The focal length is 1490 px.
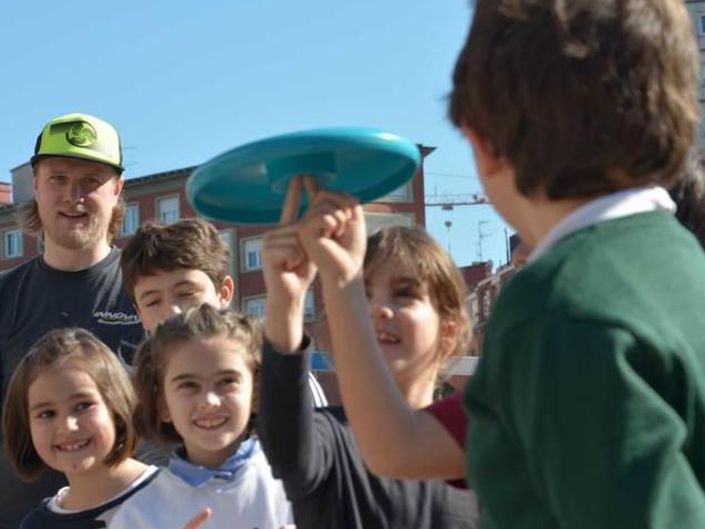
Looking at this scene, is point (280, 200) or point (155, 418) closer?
point (280, 200)

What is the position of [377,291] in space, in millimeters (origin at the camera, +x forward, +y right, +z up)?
(3367, 58, -61)

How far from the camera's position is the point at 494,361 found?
1966 mm

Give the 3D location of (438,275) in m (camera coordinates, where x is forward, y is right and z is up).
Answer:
(3.44, 0.20, -0.02)

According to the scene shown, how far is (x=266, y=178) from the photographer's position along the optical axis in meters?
2.66

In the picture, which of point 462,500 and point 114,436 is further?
point 114,436

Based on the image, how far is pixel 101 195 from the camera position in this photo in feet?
17.8

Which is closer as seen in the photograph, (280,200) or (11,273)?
(280,200)

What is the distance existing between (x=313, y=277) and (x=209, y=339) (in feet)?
4.22

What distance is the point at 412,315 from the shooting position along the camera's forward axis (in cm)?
331

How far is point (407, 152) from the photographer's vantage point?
2.58 meters

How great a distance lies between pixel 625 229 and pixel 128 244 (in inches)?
130

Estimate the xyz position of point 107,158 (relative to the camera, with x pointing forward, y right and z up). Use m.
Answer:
(5.44, -0.90, 0.39)

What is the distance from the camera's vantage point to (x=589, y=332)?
1.82 meters

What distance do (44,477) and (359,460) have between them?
2.29 metres

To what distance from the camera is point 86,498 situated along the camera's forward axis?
448 centimetres

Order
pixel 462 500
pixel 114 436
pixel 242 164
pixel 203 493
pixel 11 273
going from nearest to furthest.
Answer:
pixel 242 164
pixel 462 500
pixel 203 493
pixel 114 436
pixel 11 273

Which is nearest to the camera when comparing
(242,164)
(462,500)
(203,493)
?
(242,164)

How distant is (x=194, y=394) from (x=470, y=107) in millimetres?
1890

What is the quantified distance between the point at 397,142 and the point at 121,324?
2905mm

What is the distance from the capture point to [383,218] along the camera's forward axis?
4.22 meters

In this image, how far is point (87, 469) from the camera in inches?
177

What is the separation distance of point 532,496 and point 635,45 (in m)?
0.62
